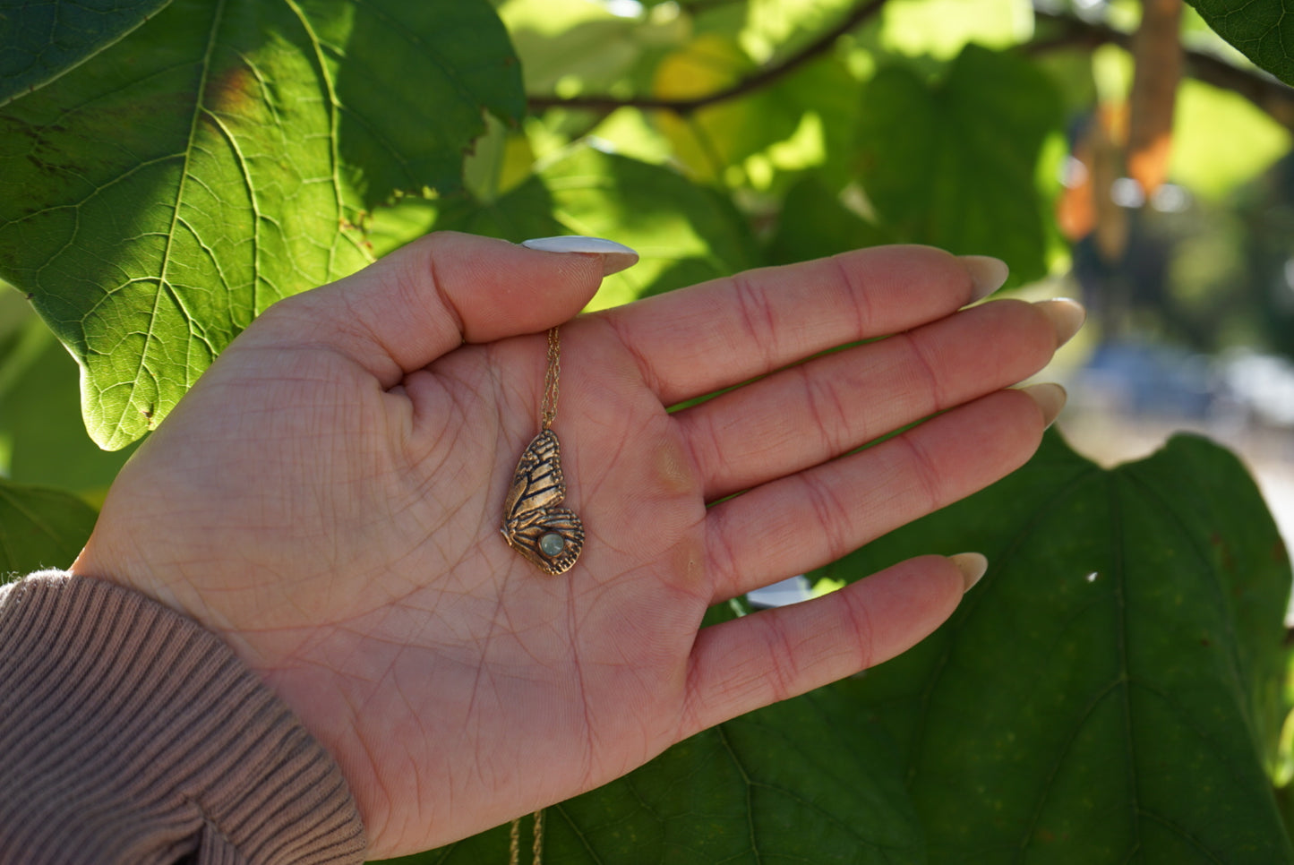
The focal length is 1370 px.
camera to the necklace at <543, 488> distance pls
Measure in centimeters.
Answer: About 26 cm from the camera.
